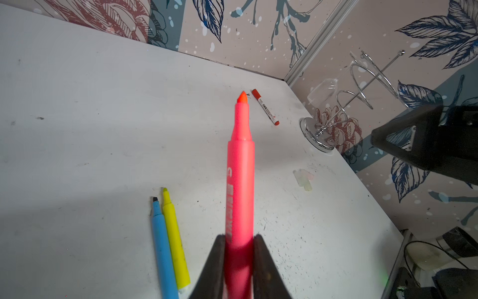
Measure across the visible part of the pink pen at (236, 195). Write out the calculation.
Real size ≈ 1.4 cm
Edges: (226, 195), (253, 195)
Apparent size = 253 - 226 = 27 px
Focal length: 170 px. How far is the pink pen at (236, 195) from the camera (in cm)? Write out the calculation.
Distance from the camera = focal length · real size / apparent size = 170 · 1.4 / 27 = 8.8 cm
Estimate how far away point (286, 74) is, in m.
0.85
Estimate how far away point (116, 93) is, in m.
0.31
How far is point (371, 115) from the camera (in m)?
0.62
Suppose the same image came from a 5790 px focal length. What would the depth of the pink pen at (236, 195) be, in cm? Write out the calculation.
Distance from the camera = focal length · real size / apparent size = 5790 · 1.4 / 27 = 300.2 cm
